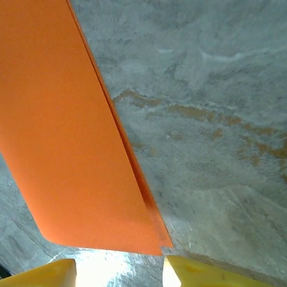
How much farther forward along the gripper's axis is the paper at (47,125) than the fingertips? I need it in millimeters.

44 mm

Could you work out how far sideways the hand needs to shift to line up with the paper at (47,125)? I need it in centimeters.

left 3.1 cm

